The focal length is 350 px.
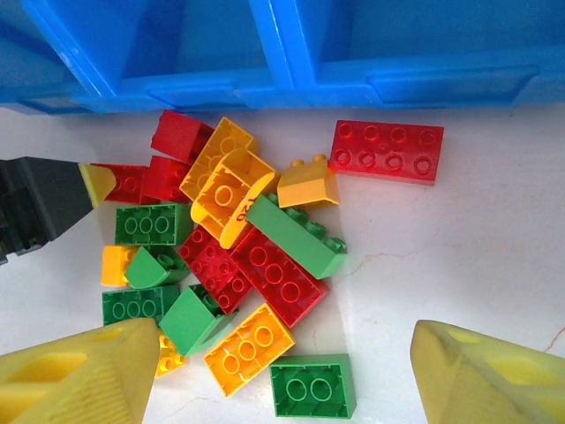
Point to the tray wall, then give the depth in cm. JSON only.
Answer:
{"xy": [265, 84], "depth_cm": 20.0}

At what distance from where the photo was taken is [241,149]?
0.234 m

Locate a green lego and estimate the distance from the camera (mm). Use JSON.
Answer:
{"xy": [313, 386], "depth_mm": 209}

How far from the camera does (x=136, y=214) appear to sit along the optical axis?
276mm

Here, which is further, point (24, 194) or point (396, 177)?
point (24, 194)

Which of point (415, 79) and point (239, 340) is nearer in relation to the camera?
point (415, 79)

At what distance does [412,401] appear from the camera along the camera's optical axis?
0.673ft

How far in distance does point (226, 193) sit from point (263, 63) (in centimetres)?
11.2

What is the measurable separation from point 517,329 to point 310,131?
0.571 feet

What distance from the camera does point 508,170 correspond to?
19.7 centimetres

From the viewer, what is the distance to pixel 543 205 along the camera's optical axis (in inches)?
7.42

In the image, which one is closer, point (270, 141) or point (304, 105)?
point (304, 105)

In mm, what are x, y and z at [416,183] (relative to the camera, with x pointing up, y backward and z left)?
(18, -211, -83)

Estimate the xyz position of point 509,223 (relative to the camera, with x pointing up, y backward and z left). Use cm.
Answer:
(-0.6, -19.4, -12.9)

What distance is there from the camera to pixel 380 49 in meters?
0.230

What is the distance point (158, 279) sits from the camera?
9.88 inches

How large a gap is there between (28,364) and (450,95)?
0.201 metres

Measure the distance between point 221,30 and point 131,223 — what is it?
0.174 m

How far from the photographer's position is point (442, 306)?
20.4 cm

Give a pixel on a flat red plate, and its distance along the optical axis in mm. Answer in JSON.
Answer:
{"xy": [387, 150], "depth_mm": 205}
